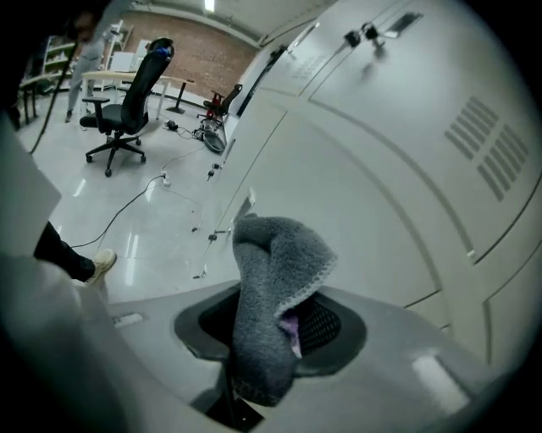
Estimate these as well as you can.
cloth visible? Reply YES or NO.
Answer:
YES
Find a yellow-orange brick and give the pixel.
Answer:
not found
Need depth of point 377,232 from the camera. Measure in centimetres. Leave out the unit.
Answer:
8.1
